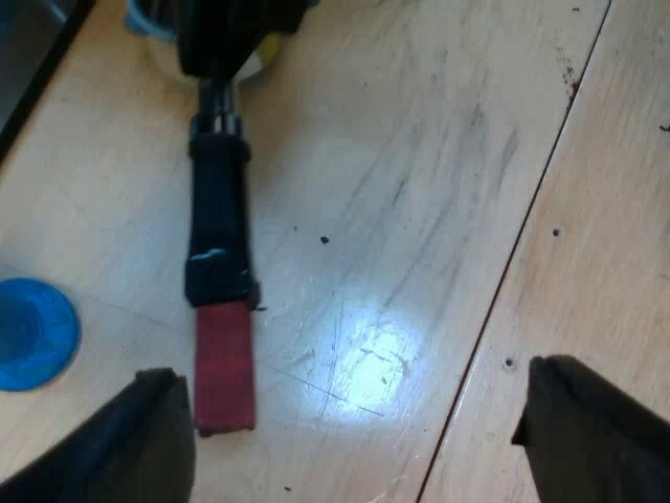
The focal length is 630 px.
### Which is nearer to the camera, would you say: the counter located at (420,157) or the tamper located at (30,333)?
The tamper

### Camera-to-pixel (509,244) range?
Approximately 31.5 centimetres

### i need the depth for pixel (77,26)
Approximately 33.0 centimetres

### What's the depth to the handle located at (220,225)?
Approximately 25.0 centimetres

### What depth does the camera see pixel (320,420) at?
Approximately 29.1 centimetres

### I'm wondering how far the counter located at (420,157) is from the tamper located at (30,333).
Approximately 19.8 centimetres

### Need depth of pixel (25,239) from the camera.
Approximately 30.5 centimetres

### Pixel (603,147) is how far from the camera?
Approximately 33.0 centimetres

